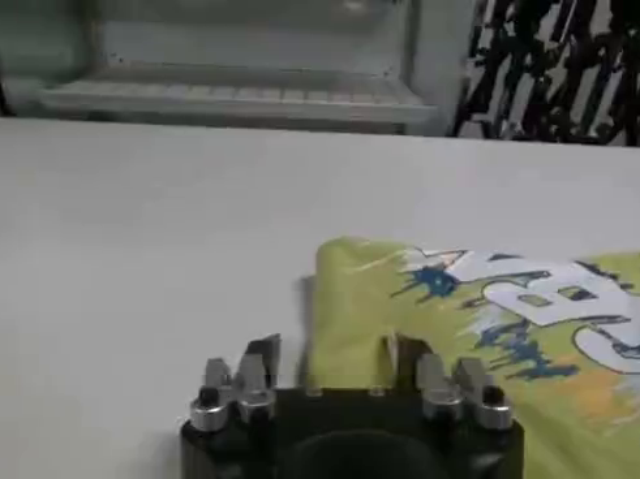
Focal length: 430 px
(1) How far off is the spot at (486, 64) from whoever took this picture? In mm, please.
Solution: 1218
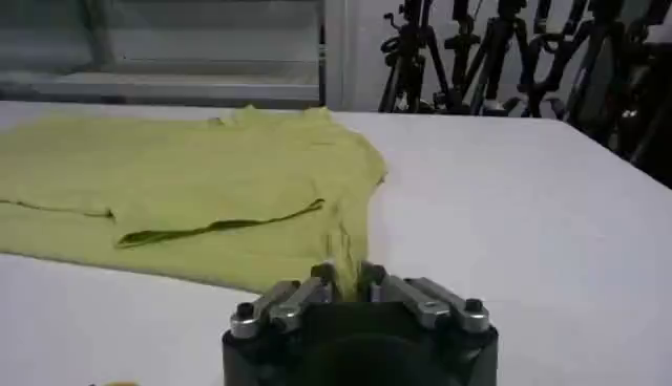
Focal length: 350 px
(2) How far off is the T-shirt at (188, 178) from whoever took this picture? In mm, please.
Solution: 346
